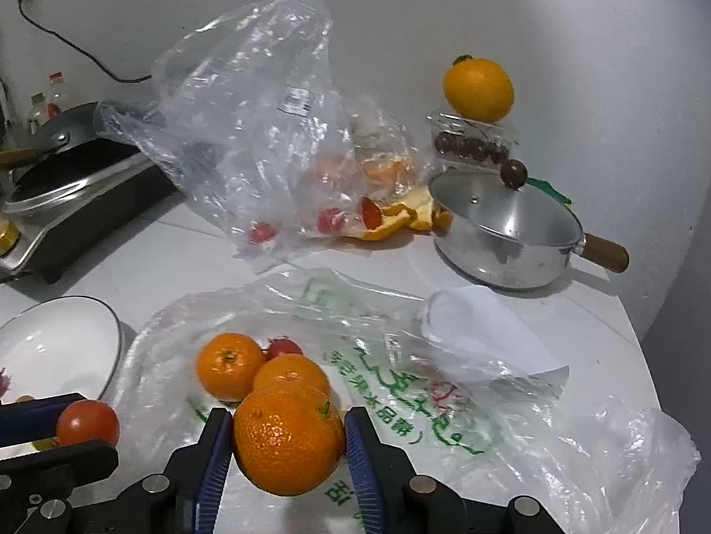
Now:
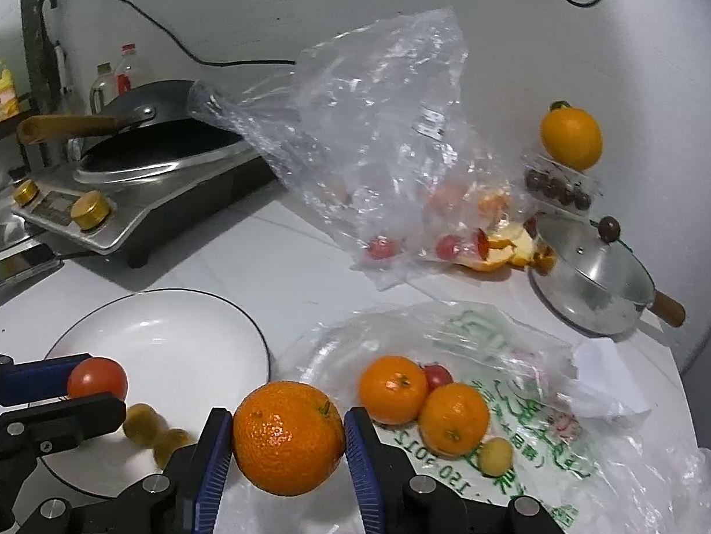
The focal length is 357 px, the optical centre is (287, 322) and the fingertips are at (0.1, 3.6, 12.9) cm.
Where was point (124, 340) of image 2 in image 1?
[21, 350]
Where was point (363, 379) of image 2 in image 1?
[198, 358]
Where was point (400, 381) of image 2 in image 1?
[224, 357]
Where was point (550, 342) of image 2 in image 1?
[402, 300]
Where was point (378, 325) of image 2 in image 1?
[210, 305]
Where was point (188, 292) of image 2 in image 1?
[73, 298]
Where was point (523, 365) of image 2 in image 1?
[370, 328]
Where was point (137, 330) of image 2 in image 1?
[31, 339]
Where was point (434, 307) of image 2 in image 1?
[273, 280]
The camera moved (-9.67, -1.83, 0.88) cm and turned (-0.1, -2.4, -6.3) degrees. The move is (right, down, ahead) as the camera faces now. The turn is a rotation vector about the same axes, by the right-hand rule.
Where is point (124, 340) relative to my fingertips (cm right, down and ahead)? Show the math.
Match in image 1: (21, 350)
Lens distortion: too large to triangulate
Depth by eye ≈ 27.0 cm
Right of the camera ≈ -13.3 cm
Down from the camera ≈ 1.5 cm
Offset = (right, down, depth) - fingertips = (-13.3, 1.5, 27.0) - (0.1, 3.6, 12.9) = (-13.4, -2.1, 14.1) cm
Would closing now pinch that exact spot? no
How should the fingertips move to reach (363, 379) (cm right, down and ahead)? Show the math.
Match in image 1: (198, 358)
Lens distortion: small
Without the rotation = (198, 358) rotated by (0.1, 2.4, 6.3) degrees = (210, 348)
Shift in x = 210 - 363 = -153 px
Pixels from centre = 210 - 287 = -77 px
Depth = (focal length × move right - pixels from centre × move ahead) / shift = (357 × (-9.67) - (-77) × 0.88) / (-153) = (-3452.19 - (-67.76)) / (-153) = -3384.43 / (-153) = 22.1 cm
Right of the camera = (x - centre x) × depth / focal length = (363 - 287) × 22.1 / 357 = 4.7 cm
Down from the camera = (y - centre y) × depth / focal length = (379 - 322) × 22.1 / 357 = 3.5 cm
Offset = (right, down, depth) - fingertips = (4.7, 3.5, 22.1) - (0.1, 3.6, 12.9) = (4.6, -0.1, 9.2) cm
Would closing now pinch that exact spot? no
